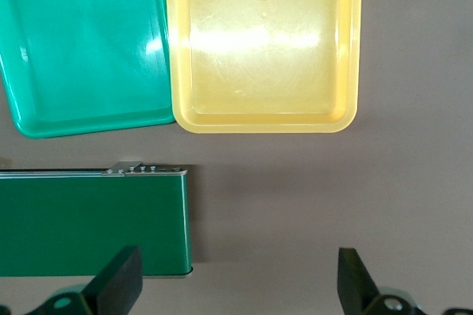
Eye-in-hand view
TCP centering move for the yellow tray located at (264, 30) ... right 11 mm and up 172 mm
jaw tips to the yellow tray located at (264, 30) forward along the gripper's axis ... 343 mm
